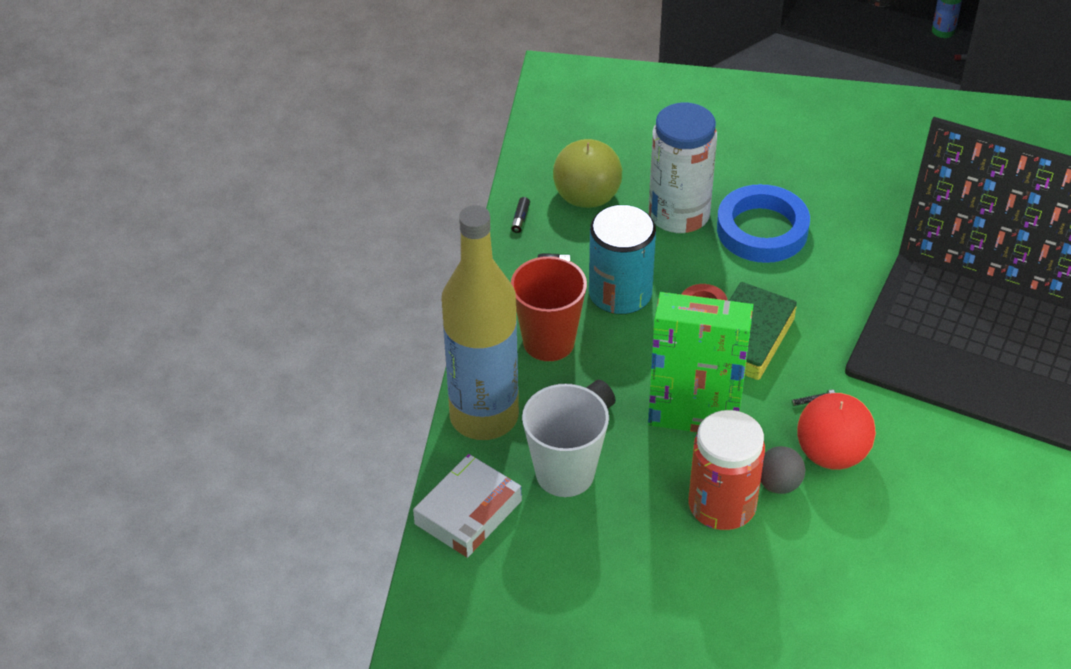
### dist the box located at 468,505 to the battery located at 520,215? In meters, please.
0.45

### What's the as-the-crow-flies distance from the can located at 622,259 to point 1,395? In meters, please.
1.40

### which of point 523,109 and the box located at 468,505 does the camera see from farther away
point 523,109

### How far away does the battery located at 520,215 sit from the point where this was shot? In meters, please.
2.09

### The can located at 622,259 is how far from the camera? In meters, please.
1.93

### What's the distance from my viewpoint to point 130,360? In meters, please.
2.95

### In terms of distance from the camera, does point 308,176 exceed point 740,389?
yep

### depth from camera for point 945,315
In meters, please.
1.97

